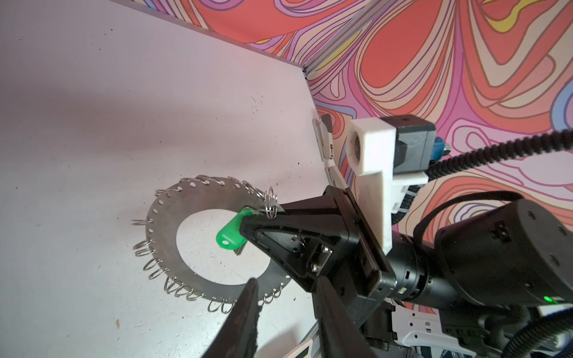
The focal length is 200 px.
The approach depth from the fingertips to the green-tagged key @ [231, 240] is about 2.6in.
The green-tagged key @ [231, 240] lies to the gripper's left.
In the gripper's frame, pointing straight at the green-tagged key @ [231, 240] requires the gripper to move down.
